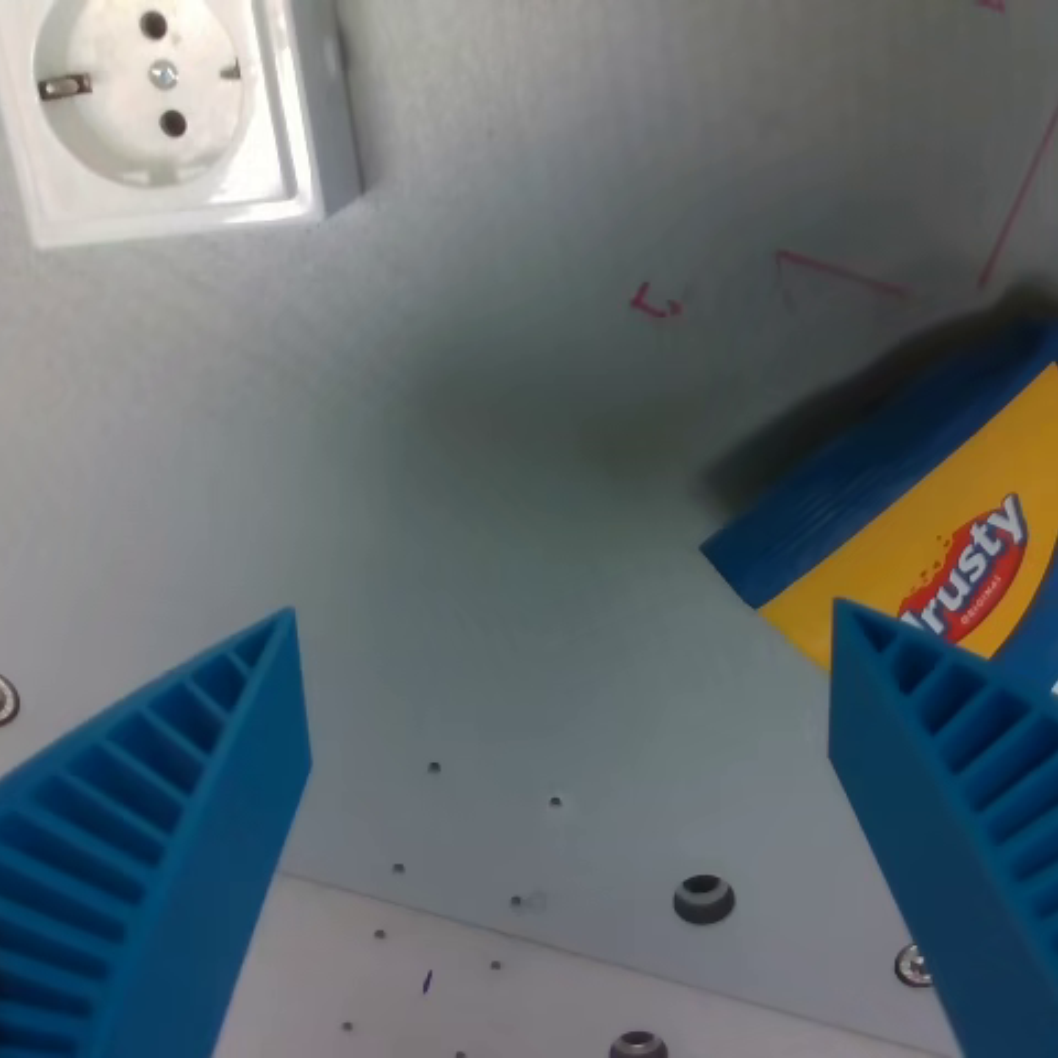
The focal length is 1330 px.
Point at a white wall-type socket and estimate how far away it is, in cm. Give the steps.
Position in the image: (157, 115)
Endpoints: (4, 125), (344, 89)
Size in pixels = sqrt((344 - 4)^2 + (125 - 89)^2) = 342 px
Physical size: about 7.1 cm
Distance = focal length * physical size / size in pixels = 1330 * 7.1 / 342 = 27.6 cm
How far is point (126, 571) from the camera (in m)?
0.360
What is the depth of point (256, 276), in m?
0.325
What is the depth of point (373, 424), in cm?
34.1
